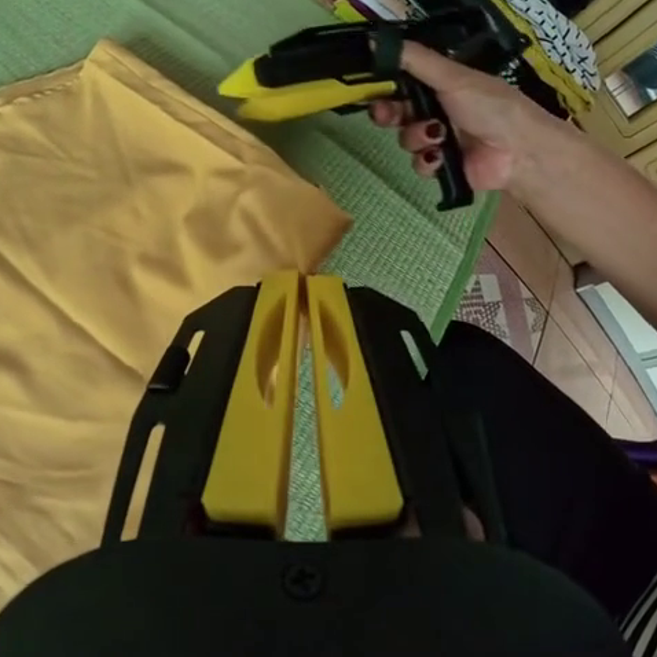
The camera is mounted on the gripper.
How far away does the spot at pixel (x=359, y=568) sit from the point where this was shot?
5 cm
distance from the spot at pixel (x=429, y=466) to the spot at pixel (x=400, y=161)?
30 cm
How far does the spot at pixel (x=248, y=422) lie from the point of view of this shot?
8 cm
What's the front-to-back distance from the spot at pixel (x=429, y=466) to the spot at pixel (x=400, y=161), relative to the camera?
24 cm
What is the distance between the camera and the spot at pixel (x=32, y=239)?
16 cm
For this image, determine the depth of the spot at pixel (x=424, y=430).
8 cm
